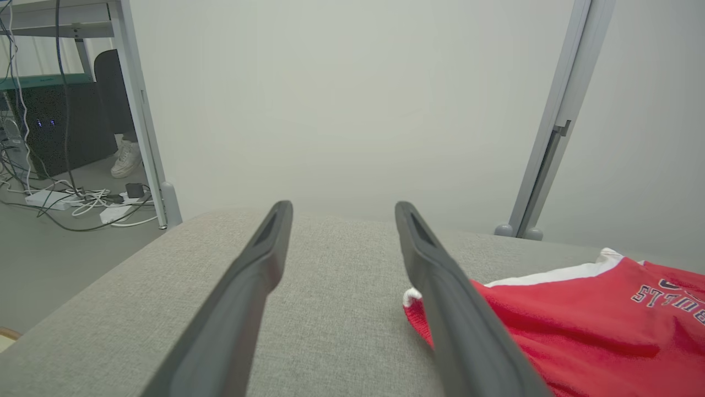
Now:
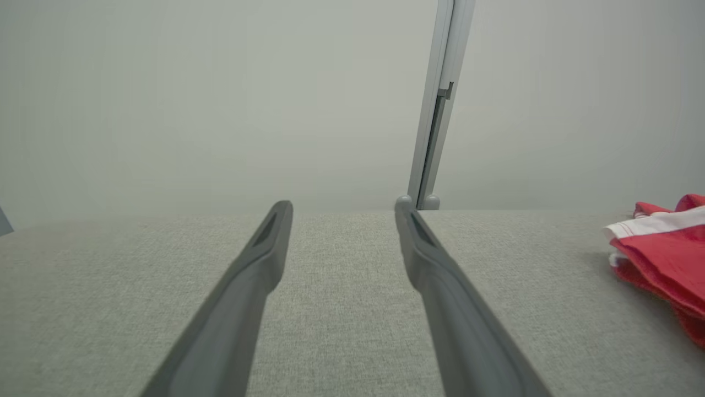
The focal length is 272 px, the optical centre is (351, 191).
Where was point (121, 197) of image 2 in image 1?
[262, 193]
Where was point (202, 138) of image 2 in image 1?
[332, 154]
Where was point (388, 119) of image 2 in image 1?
[499, 150]
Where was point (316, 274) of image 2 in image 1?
hidden
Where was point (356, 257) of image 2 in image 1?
[484, 269]
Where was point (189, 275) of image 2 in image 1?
[357, 258]
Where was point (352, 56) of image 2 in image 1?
[472, 93]
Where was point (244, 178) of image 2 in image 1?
[358, 190]
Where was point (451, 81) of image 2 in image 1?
[569, 119]
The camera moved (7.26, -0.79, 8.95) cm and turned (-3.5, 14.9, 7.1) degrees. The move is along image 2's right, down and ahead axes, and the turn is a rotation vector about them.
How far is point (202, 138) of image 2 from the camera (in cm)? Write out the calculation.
In image 1: (332, 154)
Lens distortion: small
With the camera's turn undone = (332, 154) rotated by (3.5, -14.9, -7.1) degrees = (252, 142)
Parallax in x = 252 - 202 = 50 px
Pixels from centre = 252 - 351 = -99 px
Depth = (focal length · move right - pixels from centre · move ahead) / parallax = (272 · 7.26 - (-99) · 8.95) / 50 = (1974.72 - (-886.05)) / 50 = 2860.77 / 50 = 57.2 cm
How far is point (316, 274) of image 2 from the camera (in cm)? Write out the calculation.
In image 1: hidden, so can't triangulate
Depth ≈ 23.9 cm
